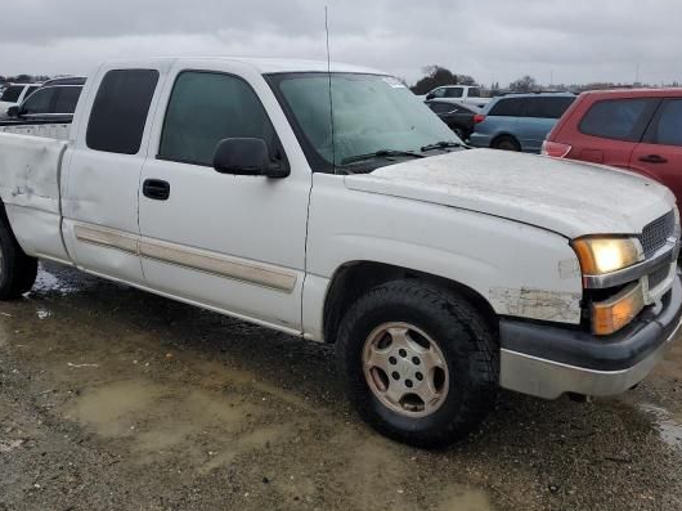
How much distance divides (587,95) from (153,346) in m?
5.04

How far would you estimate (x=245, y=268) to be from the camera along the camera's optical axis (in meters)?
3.73

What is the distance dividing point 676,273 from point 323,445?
6.75ft

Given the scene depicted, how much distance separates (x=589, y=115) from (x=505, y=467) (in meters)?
4.74

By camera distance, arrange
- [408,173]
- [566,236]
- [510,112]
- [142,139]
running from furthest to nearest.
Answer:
[510,112] → [142,139] → [408,173] → [566,236]

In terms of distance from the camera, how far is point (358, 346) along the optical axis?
3358mm

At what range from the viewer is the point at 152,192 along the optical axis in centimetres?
404

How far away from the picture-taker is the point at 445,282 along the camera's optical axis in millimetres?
3193

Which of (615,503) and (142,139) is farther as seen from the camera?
(142,139)

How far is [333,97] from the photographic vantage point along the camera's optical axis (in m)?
3.91

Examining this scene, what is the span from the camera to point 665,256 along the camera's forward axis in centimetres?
334

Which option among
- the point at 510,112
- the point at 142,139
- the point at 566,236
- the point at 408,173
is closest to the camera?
the point at 566,236

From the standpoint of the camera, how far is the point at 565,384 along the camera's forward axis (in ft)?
9.40

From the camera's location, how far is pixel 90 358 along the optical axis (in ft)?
14.5

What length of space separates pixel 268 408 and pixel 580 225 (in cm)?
193

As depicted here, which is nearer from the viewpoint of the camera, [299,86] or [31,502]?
[31,502]

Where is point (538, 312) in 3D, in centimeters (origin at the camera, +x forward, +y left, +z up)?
(285, -81, -23)

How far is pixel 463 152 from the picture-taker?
4.07 m

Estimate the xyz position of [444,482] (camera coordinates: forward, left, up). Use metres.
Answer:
(3.12, -0.46, -1.01)

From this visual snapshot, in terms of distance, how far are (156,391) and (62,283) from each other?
2555 millimetres

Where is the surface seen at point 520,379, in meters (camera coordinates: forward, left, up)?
(2.95, -0.76, -0.52)

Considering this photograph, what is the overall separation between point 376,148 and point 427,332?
3.80 feet

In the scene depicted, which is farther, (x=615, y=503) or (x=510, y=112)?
(x=510, y=112)
